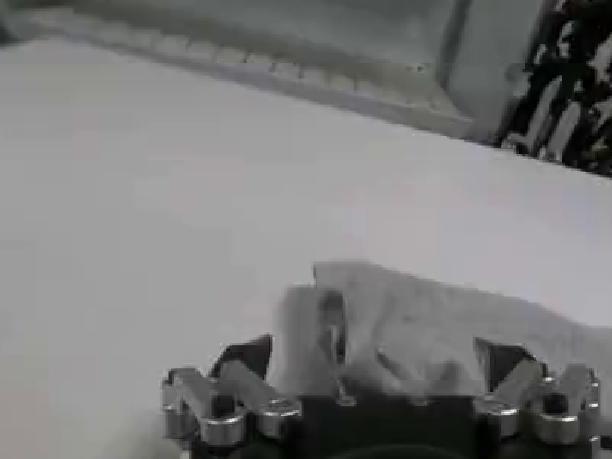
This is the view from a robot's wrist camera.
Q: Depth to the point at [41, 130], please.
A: Roughly 41.6 centimeters.
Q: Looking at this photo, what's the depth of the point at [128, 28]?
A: Roughly 105.5 centimeters.
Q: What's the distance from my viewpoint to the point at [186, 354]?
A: Roughly 24.6 centimeters.
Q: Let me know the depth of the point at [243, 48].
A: Roughly 111.3 centimeters.
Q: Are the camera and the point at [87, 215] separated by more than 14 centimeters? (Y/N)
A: Y.
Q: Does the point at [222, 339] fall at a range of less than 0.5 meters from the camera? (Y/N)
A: Y.
